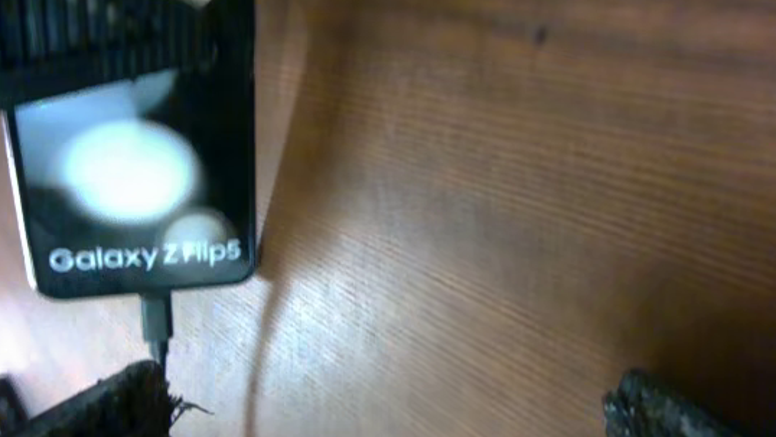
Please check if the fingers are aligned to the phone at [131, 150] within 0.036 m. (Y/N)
N
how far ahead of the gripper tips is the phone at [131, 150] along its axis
Approx. 2.8 in
